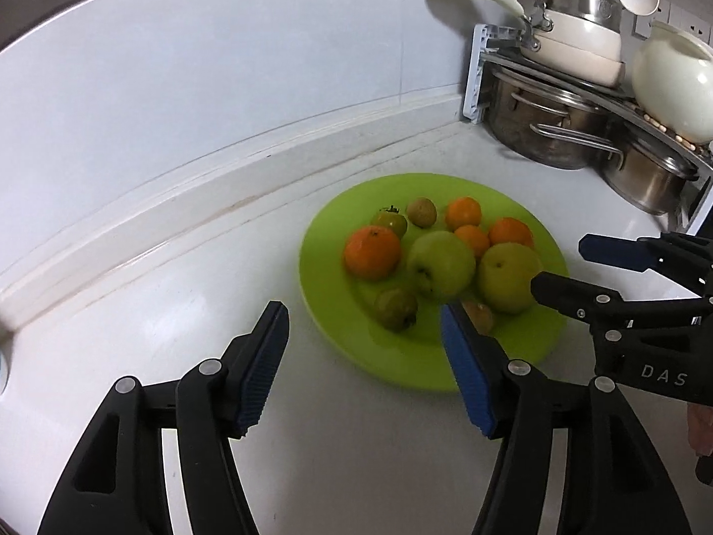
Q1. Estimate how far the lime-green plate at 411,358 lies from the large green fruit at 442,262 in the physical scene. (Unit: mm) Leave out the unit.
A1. 64

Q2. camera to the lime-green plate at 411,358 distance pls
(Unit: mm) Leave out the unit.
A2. 177

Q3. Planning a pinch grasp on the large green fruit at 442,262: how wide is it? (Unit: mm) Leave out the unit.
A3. 46

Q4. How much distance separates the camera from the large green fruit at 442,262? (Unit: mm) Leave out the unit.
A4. 195

